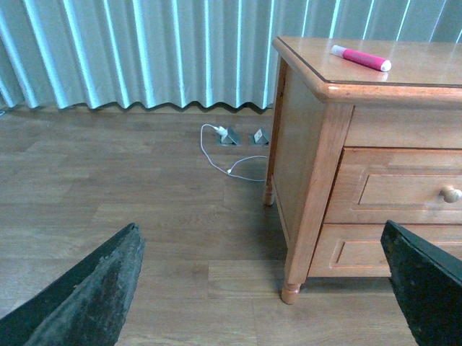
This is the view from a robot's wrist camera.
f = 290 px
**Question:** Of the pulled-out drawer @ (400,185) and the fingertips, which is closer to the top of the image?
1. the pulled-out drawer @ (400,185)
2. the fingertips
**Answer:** 1. the pulled-out drawer @ (400,185)

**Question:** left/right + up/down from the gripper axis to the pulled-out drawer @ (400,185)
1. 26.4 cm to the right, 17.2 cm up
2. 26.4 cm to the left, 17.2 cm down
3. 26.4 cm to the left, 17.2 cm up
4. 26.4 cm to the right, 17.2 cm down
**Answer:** 4. 26.4 cm to the right, 17.2 cm down

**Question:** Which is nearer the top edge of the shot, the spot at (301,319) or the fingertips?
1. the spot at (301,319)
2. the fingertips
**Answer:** 2. the fingertips

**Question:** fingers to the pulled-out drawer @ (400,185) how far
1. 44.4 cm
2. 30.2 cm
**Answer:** 1. 44.4 cm

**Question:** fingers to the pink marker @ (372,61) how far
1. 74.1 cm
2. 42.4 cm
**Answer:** 2. 42.4 cm

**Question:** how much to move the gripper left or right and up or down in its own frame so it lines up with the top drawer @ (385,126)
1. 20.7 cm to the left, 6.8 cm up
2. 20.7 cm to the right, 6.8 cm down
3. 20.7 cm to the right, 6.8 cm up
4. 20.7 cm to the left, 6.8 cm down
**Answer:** 2. 20.7 cm to the right, 6.8 cm down

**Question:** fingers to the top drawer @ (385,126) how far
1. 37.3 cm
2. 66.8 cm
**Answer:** 1. 37.3 cm

